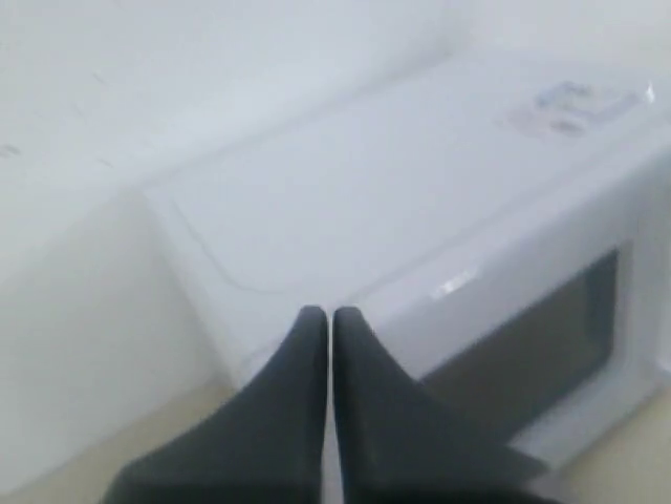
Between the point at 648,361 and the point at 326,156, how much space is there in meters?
0.332

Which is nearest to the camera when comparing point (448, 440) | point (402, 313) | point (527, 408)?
point (448, 440)

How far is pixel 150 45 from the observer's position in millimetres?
430

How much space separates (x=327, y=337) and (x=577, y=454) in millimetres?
460

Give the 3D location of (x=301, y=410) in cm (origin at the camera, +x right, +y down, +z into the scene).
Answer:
(-0.4, 2.5, 7.2)

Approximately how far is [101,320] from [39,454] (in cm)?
17.3

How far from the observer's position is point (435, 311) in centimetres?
27.9

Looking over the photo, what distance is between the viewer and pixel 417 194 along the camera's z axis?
358mm

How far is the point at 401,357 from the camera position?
0.278 meters

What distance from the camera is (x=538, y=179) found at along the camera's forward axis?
0.337m

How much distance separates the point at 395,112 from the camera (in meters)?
0.487

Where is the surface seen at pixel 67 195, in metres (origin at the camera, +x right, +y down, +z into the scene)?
(-0.228, -0.028, 0.447)

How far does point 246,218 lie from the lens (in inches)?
15.39

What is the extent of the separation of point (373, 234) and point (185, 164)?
0.781ft

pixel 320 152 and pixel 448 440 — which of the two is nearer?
pixel 448 440

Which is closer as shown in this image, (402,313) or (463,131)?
(402,313)

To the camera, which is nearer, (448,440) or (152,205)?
(448,440)

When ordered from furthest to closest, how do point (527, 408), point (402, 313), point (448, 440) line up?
point (527, 408), point (402, 313), point (448, 440)

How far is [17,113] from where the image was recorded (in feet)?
1.323

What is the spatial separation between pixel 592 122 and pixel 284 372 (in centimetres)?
37.2

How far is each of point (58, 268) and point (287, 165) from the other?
0.739 ft

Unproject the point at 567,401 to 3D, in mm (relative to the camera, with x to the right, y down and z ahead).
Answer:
(194, 143, 431)

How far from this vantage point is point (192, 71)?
0.456 m
